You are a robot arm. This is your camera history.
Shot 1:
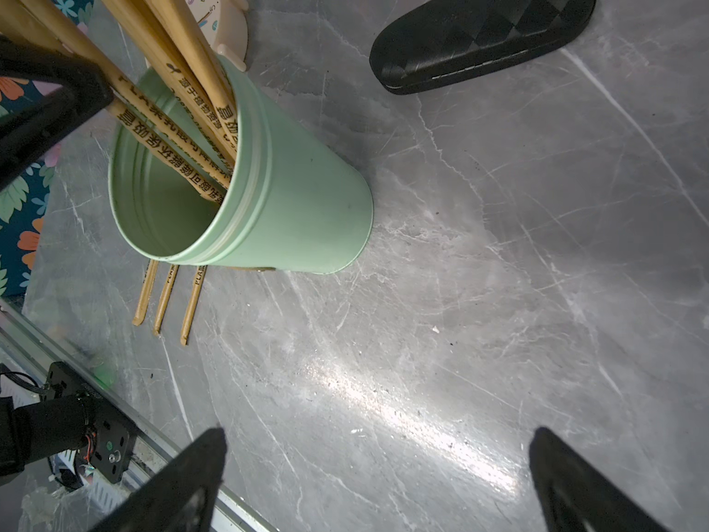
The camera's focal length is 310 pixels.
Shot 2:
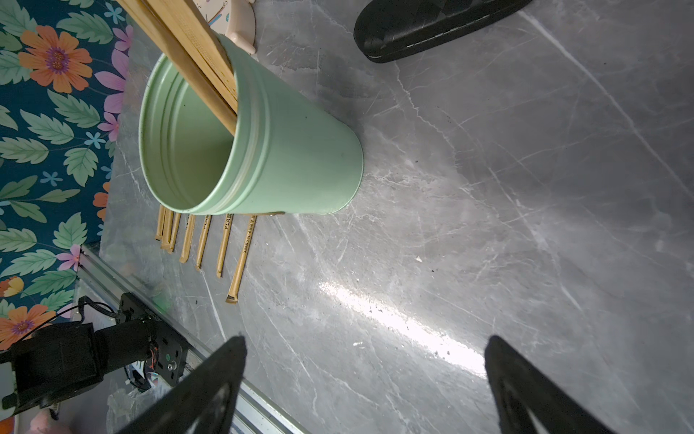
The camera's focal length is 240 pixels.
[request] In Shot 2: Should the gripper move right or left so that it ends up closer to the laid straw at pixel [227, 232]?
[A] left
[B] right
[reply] A
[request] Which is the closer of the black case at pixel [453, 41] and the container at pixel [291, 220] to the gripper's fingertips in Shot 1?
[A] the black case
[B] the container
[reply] B
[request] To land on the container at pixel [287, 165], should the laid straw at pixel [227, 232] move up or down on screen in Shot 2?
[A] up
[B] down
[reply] A
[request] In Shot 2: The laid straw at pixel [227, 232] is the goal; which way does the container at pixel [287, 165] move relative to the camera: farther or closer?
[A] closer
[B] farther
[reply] B
